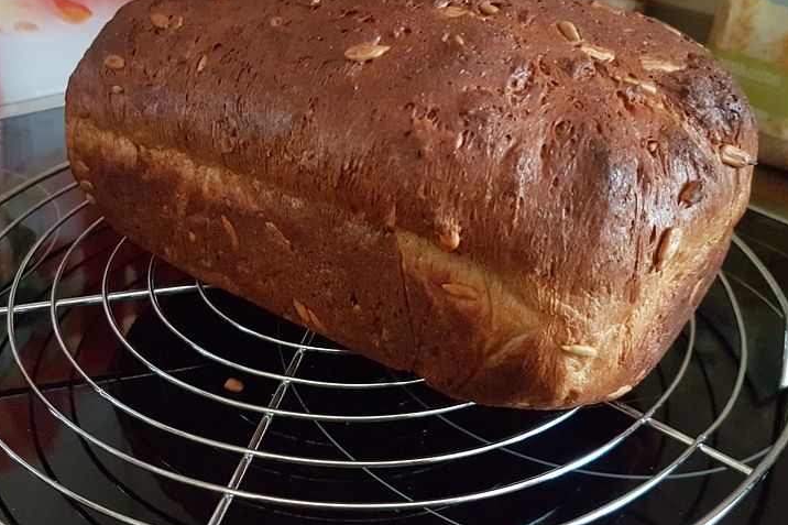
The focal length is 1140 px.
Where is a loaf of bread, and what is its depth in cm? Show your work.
Pixel: (424, 164)
Edges: (72, 81), (726, 236)
Apparent size = √((726 - 72)² + (236 - 81)²) = 672 px
Physical size ≈ 22.5 cm
Depth = focal length × physical size / apparent size = 1140 × 22.5 / 672 = 38.2 cm
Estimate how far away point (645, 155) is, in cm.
34.9
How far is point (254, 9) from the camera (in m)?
0.420
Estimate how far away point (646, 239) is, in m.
0.346
